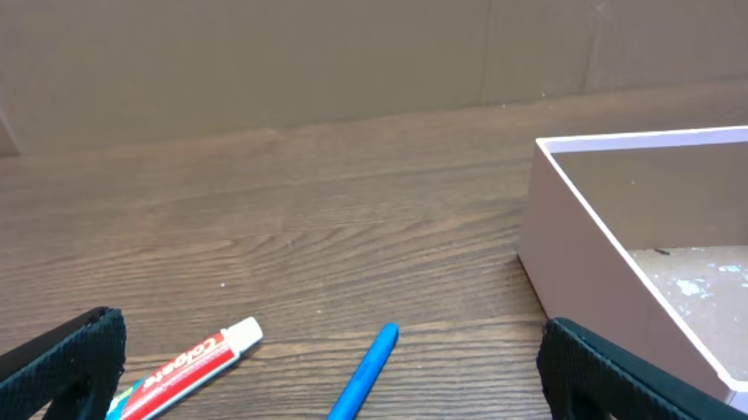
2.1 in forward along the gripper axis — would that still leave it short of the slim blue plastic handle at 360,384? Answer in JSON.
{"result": true}

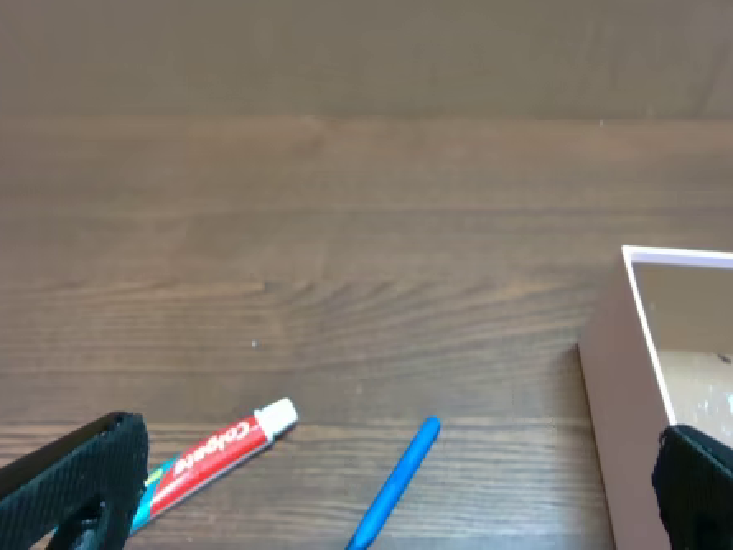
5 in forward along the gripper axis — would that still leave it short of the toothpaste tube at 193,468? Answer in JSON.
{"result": true}

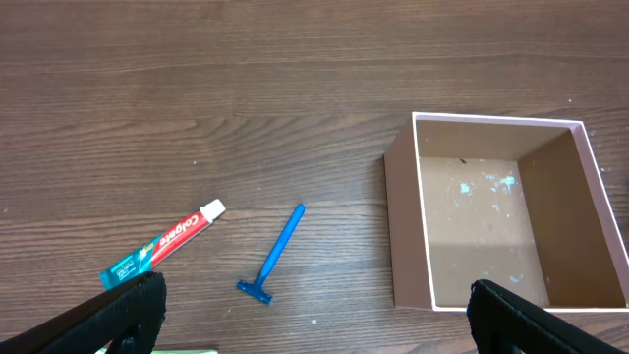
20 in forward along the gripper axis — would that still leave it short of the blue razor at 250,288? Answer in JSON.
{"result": false}

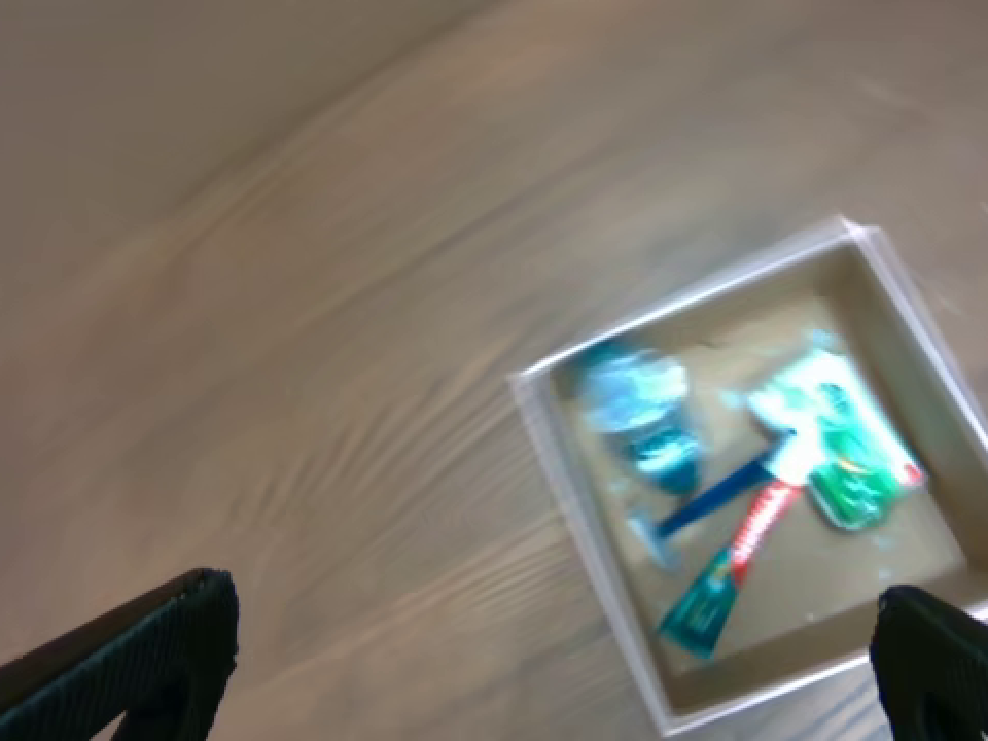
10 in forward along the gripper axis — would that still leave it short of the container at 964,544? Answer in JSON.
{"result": false}

